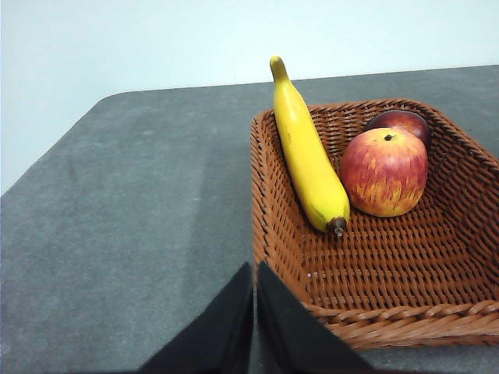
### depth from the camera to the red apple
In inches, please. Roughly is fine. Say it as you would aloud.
eleven inches

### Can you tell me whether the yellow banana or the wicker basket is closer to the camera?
the wicker basket

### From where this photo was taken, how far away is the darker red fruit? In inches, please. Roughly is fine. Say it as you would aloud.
thirteen inches

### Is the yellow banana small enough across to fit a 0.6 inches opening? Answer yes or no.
no

